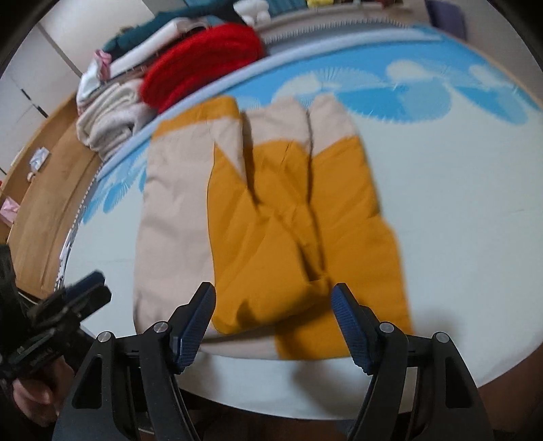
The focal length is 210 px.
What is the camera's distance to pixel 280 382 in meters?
0.176

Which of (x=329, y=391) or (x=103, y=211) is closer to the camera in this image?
(x=329, y=391)

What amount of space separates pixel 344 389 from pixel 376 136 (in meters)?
0.341

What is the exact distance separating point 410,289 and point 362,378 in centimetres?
10.1

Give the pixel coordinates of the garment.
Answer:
(271,221)

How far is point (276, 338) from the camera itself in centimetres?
19.3

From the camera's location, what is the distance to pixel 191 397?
19.8cm

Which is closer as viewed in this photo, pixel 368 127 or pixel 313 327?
pixel 313 327

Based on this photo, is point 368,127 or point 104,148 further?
point 104,148

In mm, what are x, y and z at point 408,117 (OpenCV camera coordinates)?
(235, -192, 268)

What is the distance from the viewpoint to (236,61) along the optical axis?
0.621m

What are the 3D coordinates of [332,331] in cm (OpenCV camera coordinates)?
(5.7, 9.8, 17.6)

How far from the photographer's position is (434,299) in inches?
6.15

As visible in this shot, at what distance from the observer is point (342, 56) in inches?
18.37

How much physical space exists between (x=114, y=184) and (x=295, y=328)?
89.2 cm

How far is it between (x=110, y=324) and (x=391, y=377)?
0.520 metres

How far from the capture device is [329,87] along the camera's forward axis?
15.34 inches

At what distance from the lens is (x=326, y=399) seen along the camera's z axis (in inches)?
5.92
